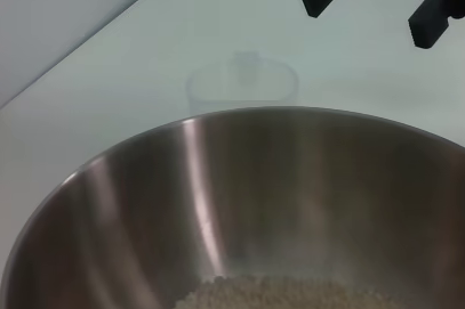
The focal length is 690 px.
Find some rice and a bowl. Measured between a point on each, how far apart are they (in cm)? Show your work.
Rice: at (238, 302), depth: about 36.2 cm
Bowl: at (360, 202), depth: about 36.6 cm
Offset across the image: about 8.2 cm
Depth offset = 36.6 - 36.2 = 0.4 cm
Straight-line distance = sqrt(offset across the image^2 + depth offset^2) = sqrt(8.2^2 + 0.4^2) = 8.2 cm
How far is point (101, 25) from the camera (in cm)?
73.7
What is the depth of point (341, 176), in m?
0.37
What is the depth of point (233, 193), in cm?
38.1
